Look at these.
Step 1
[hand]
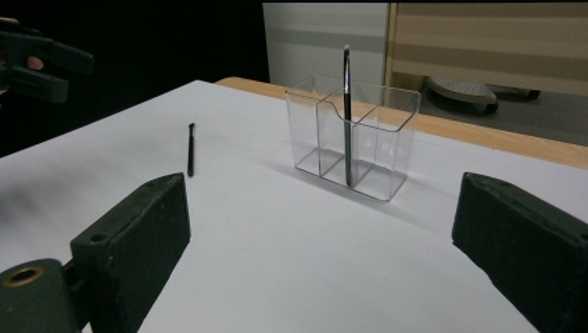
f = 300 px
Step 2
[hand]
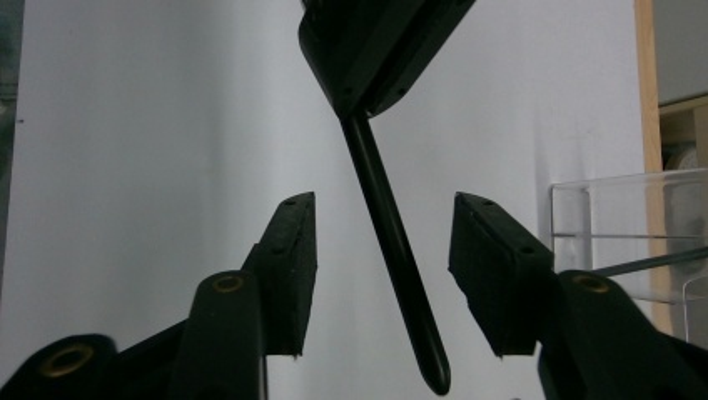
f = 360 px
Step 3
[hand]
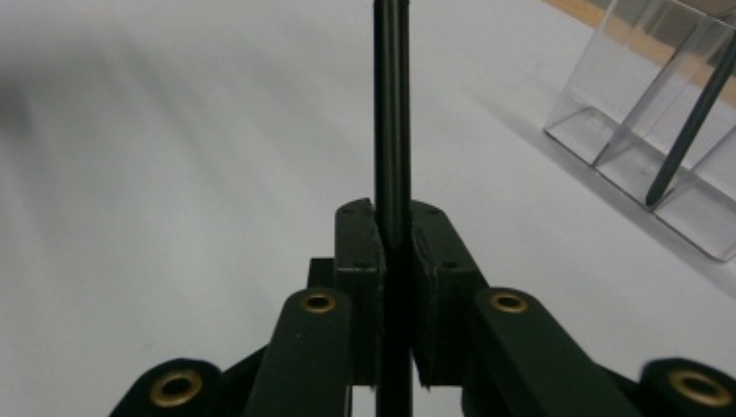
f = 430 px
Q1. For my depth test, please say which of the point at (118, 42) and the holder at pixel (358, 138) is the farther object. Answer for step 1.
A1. point at (118, 42)

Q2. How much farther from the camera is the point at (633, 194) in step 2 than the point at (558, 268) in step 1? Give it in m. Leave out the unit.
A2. 0.187

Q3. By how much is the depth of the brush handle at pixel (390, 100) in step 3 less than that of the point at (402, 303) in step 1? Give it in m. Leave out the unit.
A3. 0.144

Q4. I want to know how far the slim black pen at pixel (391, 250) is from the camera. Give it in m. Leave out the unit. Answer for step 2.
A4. 0.097

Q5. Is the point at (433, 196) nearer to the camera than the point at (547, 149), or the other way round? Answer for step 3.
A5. point at (433, 196)

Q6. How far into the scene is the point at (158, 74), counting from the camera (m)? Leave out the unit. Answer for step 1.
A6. 1.360

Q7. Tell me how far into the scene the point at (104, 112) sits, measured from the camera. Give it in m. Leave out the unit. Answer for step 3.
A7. 0.261

